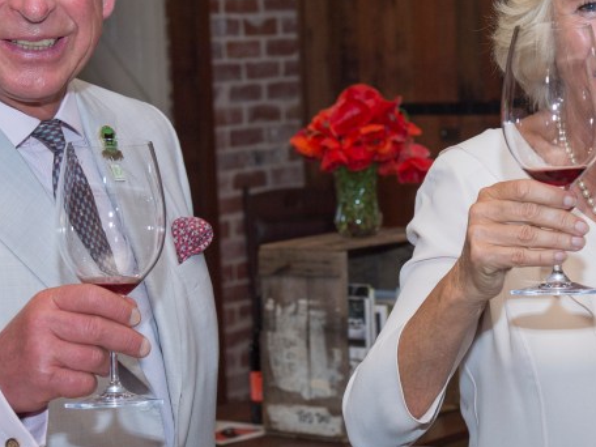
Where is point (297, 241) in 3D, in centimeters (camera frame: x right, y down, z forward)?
(0, 4, 328)

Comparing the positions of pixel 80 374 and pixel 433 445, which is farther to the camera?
pixel 433 445

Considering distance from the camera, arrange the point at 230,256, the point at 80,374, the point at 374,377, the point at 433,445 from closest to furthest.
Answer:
the point at 80,374
the point at 374,377
the point at 433,445
the point at 230,256

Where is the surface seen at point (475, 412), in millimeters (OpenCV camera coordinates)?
(234, 249, 1970)

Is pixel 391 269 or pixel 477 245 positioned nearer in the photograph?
pixel 477 245

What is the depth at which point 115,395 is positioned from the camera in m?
1.55

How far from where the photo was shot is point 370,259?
355 cm

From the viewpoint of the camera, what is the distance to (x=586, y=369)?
1907 mm

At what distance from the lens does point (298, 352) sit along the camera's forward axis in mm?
3250

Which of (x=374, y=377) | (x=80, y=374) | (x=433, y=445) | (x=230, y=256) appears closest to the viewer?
(x=80, y=374)

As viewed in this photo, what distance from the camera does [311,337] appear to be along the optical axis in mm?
3215

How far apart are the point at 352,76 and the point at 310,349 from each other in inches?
157

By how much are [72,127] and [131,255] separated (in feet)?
1.75

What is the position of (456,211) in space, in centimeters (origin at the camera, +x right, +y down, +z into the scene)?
(21, -2, 195)

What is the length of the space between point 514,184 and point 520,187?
2 cm

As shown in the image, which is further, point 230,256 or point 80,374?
point 230,256

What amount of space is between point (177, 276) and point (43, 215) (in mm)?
220

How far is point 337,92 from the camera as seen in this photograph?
705 centimetres

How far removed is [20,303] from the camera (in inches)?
71.4

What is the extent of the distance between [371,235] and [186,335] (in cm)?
151

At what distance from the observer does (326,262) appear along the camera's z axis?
10.4ft

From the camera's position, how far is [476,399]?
1.96m

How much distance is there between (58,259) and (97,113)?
0.33 metres
